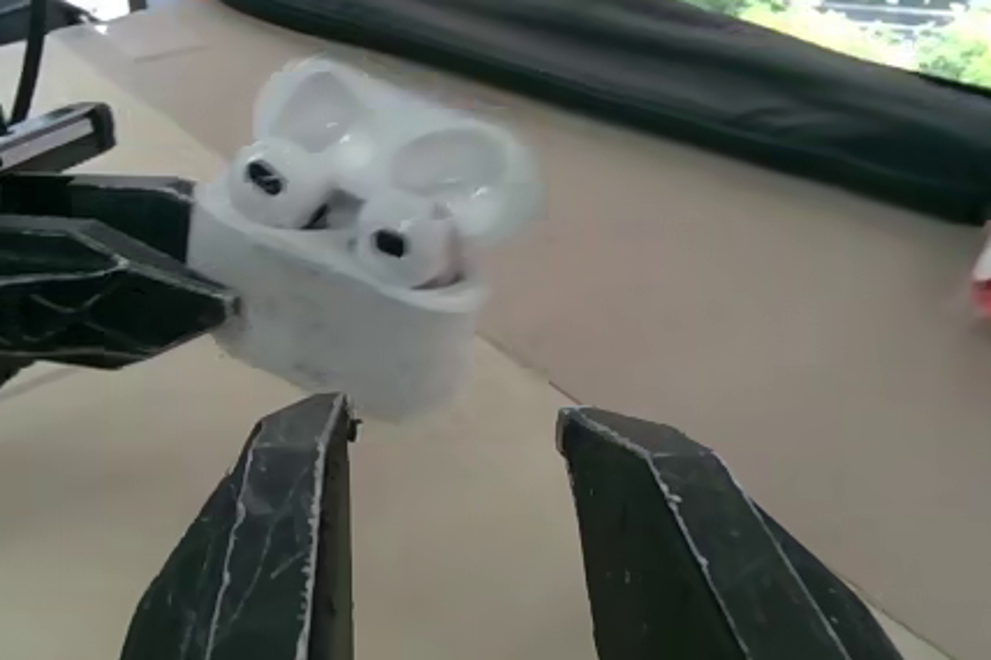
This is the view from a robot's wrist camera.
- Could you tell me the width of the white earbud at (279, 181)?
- roughly 2 cm
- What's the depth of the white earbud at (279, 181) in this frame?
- Its depth is about 17 cm.
